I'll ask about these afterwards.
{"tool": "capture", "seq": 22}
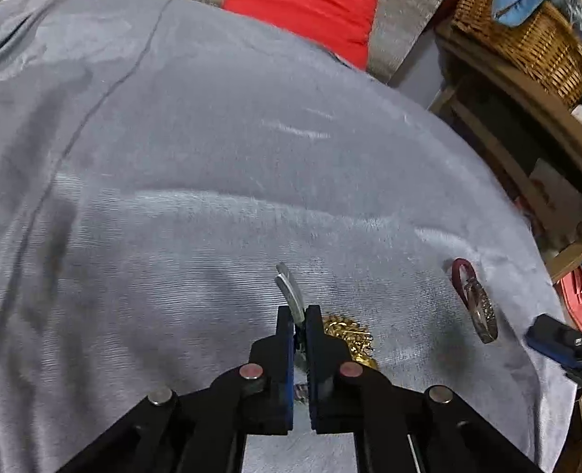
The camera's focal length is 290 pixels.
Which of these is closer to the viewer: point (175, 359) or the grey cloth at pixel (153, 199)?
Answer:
point (175, 359)
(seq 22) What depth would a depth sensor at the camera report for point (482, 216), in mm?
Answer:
351 mm
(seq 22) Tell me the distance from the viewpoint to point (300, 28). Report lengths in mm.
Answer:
555 mm
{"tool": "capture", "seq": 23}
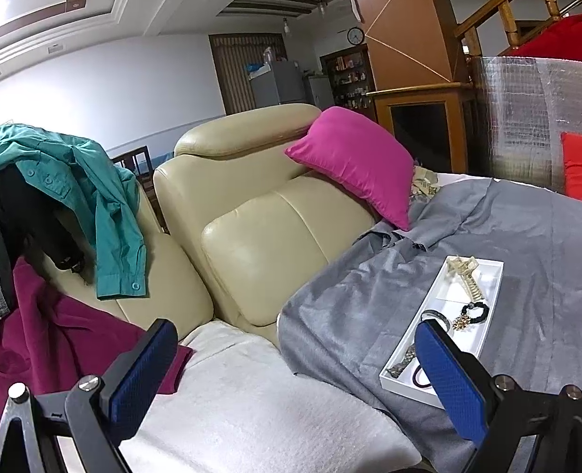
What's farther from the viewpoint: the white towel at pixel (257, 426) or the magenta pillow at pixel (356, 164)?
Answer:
the magenta pillow
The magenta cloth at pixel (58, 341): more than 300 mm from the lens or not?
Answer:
yes
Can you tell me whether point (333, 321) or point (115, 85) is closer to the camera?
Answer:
point (333, 321)
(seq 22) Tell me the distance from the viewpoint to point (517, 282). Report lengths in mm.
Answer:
292 mm
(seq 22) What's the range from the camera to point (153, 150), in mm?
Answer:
206 mm
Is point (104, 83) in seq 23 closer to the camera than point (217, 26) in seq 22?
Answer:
no
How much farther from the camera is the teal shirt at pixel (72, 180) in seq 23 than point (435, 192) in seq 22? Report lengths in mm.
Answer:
190 mm
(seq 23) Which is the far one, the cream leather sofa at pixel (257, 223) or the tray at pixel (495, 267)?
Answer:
the cream leather sofa
